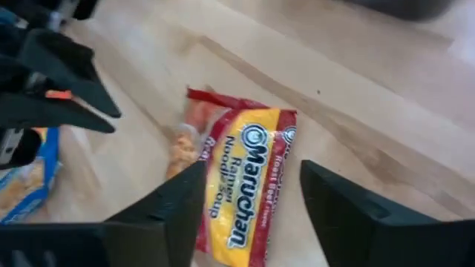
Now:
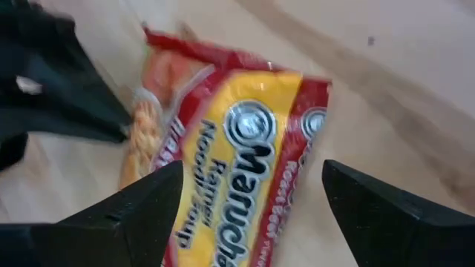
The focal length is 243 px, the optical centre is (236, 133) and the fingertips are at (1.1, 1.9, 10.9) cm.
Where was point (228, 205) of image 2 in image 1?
[243, 184]
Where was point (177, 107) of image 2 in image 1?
[210, 130]
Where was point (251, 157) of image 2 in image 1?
[255, 154]
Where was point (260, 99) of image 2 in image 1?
[259, 122]
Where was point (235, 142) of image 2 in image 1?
[246, 146]
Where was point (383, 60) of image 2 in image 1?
[325, 101]
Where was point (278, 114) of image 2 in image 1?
[269, 130]
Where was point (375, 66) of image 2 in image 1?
[322, 105]
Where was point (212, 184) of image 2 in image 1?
[233, 172]
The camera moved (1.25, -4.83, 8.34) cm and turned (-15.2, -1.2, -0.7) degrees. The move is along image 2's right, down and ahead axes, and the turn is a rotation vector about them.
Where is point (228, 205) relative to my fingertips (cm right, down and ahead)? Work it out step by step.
In image 1: (243, 184)
Lens distortion: small
Without the rotation = (243, 184) rotated by (15.2, 1.2, 0.7) degrees = (248, 119)
Shift in y = 119 - 205 = -86 px
Pixels from centre = 119 - 133 = -14 px
Depth = (focal length * move down - pixels from centre * move ahead) / shift = (243 * (-4.83) - (-14) * 8.34) / (-86) = (-1173.69 - (-116.76)) / (-86) = -1056.93 / (-86) = 12.3 cm
Right of the camera = (x - centre x) * depth / focal length = (228 - 236) * 12.3 / 243 = -0.4 cm
Down from the camera = (y - centre y) * depth / focal length = (205 - 133) * 12.3 / 243 = 3.6 cm
From the fingertips = (right, down, depth) - fingertips = (-0.4, 3.6, 12.3) - (1.1, 1.9, 10.9) = (-1.5, 1.7, 1.4) cm
Is that point where the fingertips would close? no
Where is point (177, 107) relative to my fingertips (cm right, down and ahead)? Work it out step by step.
In image 1: (210, 130)
Lens distortion: small
Without the rotation = (210, 130) rotated by (15.2, 1.2, 0.7) degrees = (215, 64)
Shift in y = 64 - 107 = -43 px
Pixels from centre = 64 - 133 = -69 px
Depth = (focal length * move down - pixels from centre * move ahead) / shift = (243 * (-4.83) - (-69) * 8.34) / (-43) = (-1173.69 - (-575.46)) / (-43) = -598.23 / (-43) = 13.9 cm
Right of the camera = (x - centre x) * depth / focal length = (177 - 236) * 13.9 / 243 = -3.4 cm
Down from the camera = (y - centre y) * depth / focal length = (107 - 133) * 13.9 / 243 = -1.5 cm
From the fingertips = (right, down, depth) - fingertips = (-3.4, -1.5, 13.9) - (1.1, 1.9, 10.9) = (-4.5, -3.4, 3.0) cm
Is that point where the fingertips would close? no
